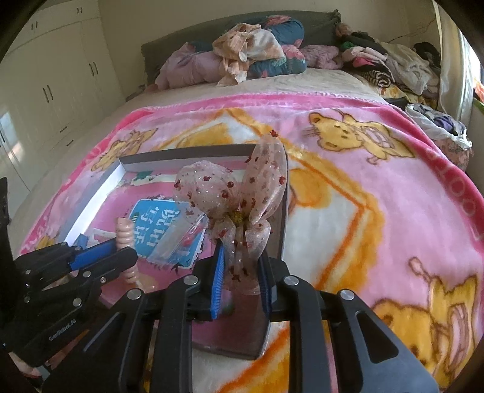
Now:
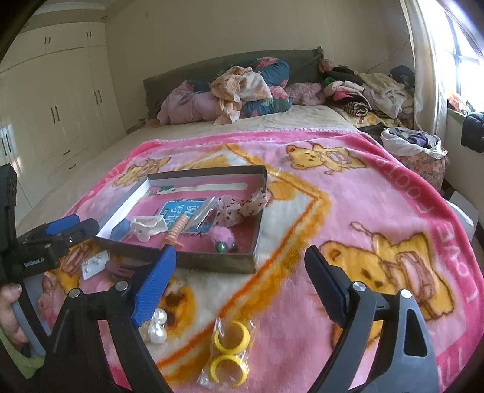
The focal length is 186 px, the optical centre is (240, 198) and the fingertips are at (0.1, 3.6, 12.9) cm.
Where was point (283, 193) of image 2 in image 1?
[310, 192]
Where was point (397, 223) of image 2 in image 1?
[455, 260]
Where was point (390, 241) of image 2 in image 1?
[445, 286]
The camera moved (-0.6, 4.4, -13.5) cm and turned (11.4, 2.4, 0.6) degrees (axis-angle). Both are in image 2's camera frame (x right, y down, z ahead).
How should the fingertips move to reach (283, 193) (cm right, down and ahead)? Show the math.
In image 1: (310, 192)
Lens distortion: small
Corrected for the turn = (310, 192) rotated by (-11.4, -2.4, -0.6) degrees = (302, 228)
Shift in y = 228 - 193 = 35 px
Pixels from centre = 228 - 198 = 30 px
Depth = (focal length * move down - pixels from centre * move ahead) / shift = (186 * 4.4 - 30 * (-13.5)) / 35 = (818.4 - (-405)) / 35 = 1223.4 / 35 = 35.0 cm
Right of the camera ~ 8.3 cm
Down from the camera ~ -0.9 cm
Offset = (right, down, depth) - fingertips = (8.3, -0.9, 35.0) - (0.1, 3.6, 12.9) = (8.2, -4.5, 22.1) cm
Would closing now pinch that exact spot? no
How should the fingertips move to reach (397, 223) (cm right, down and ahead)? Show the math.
In image 1: (455, 260)
Lens distortion: too large to triangulate
Depth by eye ~ 22.0 cm
Right of the camera ~ 25.5 cm
Down from the camera ~ 4.0 cm
Offset = (right, down, depth) - fingertips = (25.5, 4.0, 22.0) - (0.1, 3.6, 12.9) = (25.4, 0.4, 9.1) cm
Would closing now pinch that exact spot? no
